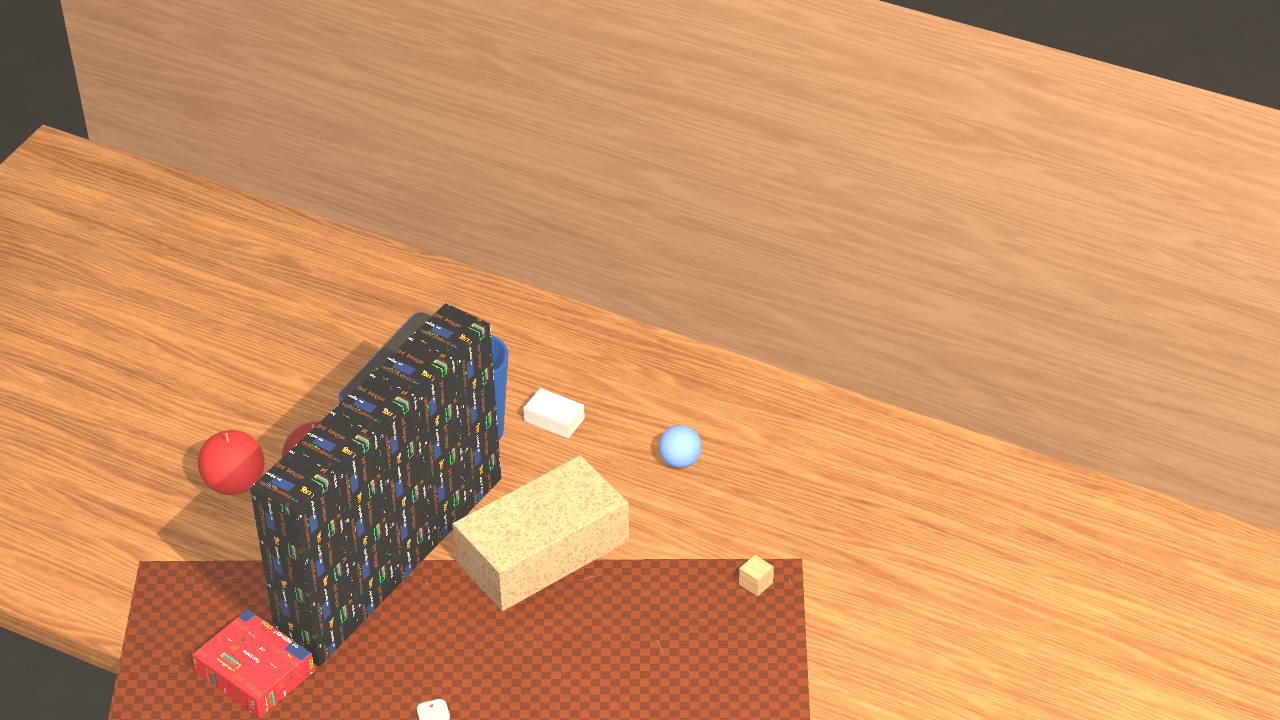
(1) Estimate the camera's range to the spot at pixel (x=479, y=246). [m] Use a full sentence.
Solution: Relative to the camera, the spot at pixel (x=479, y=246) sits at a depth of 2.90 m.
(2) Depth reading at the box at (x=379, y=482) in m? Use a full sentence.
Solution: From the lens, the box at (x=379, y=482) is about 2.35 m away.
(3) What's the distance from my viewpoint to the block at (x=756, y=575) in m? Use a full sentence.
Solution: From the lens, the block at (x=756, y=575) is about 2.44 m away.
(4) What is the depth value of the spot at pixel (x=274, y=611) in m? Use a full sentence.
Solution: From the viewpoint of this photo, the spot at pixel (x=274, y=611) is 2.38 m away.
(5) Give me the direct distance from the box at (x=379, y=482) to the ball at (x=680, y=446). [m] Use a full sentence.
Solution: From the box at (x=379, y=482) to the ball at (x=680, y=446) it is 0.34 m.
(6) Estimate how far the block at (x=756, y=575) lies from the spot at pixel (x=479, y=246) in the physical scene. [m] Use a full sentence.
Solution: A string stretched from the spot at pixel (x=479, y=246) to the block at (x=756, y=575) would measure 0.64 m.
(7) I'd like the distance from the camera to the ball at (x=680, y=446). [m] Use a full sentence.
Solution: From where the picture was taken, the ball at (x=680, y=446) is about 2.54 m away.
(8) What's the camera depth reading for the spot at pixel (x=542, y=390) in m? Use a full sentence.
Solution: The spot at pixel (x=542, y=390) is at a depth of 2.62 m.
